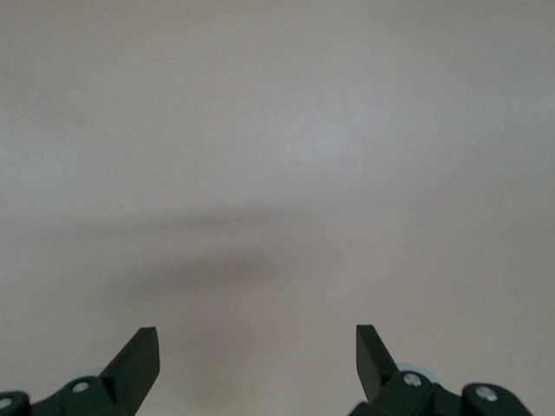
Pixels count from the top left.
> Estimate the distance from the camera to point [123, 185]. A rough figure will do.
about 588 millimeters
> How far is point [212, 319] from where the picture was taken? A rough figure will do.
about 614 millimeters
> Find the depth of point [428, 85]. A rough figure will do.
about 567 millimeters
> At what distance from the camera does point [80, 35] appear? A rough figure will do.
about 561 millimeters
